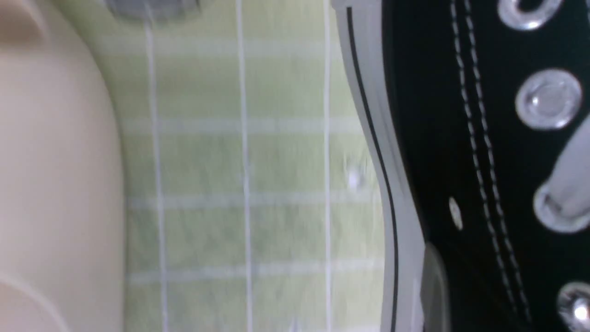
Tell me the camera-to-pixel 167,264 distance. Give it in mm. 244 millimetres
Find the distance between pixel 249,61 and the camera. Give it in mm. 234 millimetres
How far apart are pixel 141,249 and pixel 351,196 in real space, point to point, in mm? 127 millimetres
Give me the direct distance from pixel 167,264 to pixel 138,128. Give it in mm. 80 millimetres
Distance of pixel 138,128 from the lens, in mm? 232 millimetres
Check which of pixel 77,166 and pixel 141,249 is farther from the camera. Pixel 141,249
